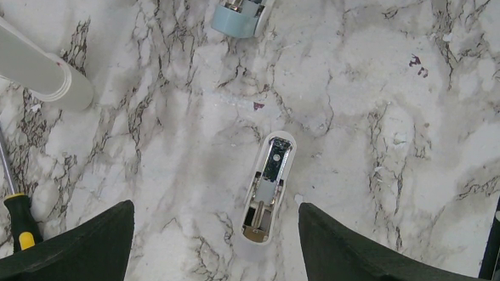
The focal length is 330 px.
from the fingertips, is the pale blue-green stapler under 200 millimetres away
Write 1 for yes and 0 for no.
Answer:
1
Operator check: the yellow-handled screwdriver left or right of TCP?
Answer:
left
Compute the depth of the yellow-handled screwdriver in camera coordinates. Use millimetres.
Answer:
approximately 273 millimetres
